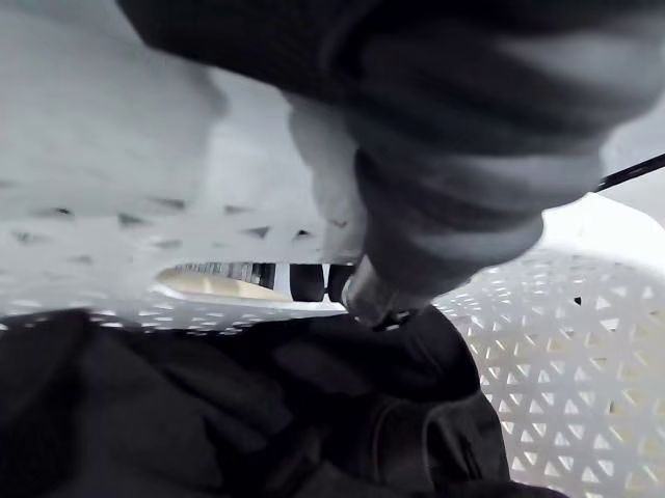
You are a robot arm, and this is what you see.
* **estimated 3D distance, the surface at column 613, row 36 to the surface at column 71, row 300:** 12.6 centimeters
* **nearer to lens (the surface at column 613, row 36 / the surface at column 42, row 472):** The surface at column 613, row 36
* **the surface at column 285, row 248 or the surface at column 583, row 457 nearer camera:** The surface at column 285, row 248
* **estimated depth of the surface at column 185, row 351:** 12.4 centimeters
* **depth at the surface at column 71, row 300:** 9.0 centimeters
